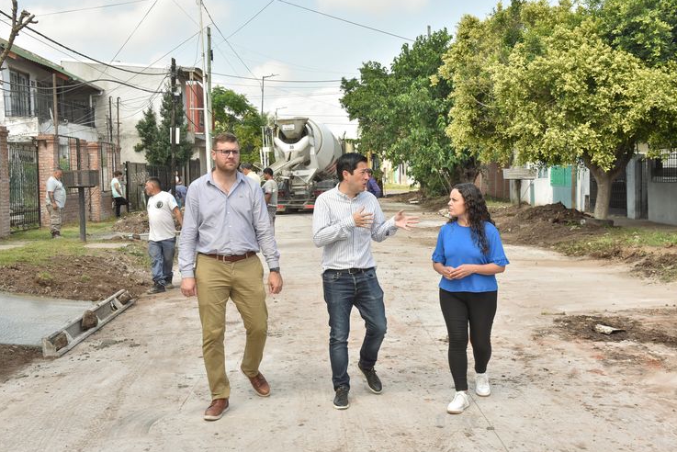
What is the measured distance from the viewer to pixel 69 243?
1472 cm

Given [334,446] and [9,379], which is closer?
[334,446]

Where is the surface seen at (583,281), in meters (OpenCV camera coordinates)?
(3.70, 0.84, 10.97)

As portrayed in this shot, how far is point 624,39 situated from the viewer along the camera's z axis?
15.9 meters

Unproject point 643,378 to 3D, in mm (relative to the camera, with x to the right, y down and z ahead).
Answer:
(2423, 1208, 5784)

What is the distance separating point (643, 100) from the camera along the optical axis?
49.4 feet

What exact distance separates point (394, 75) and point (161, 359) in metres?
28.9

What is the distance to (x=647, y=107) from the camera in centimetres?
1490

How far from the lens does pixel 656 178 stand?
20.7 metres

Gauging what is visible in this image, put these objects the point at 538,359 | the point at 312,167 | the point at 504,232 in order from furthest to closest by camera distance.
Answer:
1. the point at 312,167
2. the point at 504,232
3. the point at 538,359

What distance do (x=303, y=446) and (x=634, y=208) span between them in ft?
66.5

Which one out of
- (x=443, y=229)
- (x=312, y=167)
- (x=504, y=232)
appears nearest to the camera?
(x=443, y=229)

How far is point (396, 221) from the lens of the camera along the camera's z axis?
17.0 feet

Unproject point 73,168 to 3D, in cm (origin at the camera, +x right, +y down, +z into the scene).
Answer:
(-887, -192, 2420)

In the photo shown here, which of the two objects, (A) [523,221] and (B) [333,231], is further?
(A) [523,221]

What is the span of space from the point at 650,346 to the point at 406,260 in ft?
24.0

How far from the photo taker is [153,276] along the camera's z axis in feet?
34.6

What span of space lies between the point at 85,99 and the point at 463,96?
30.1 meters

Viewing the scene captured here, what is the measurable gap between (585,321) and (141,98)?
4193cm

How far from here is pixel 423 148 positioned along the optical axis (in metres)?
28.8

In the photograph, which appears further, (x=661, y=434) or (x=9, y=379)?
(x=9, y=379)

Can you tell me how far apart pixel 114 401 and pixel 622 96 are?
44.0 ft

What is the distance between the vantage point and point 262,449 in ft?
14.2
